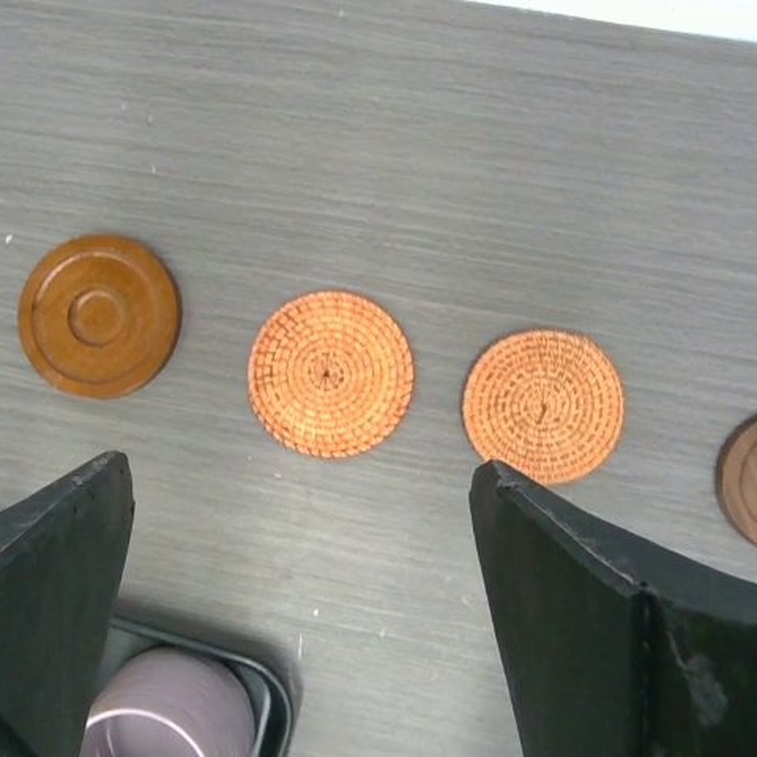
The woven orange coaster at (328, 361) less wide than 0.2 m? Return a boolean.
true
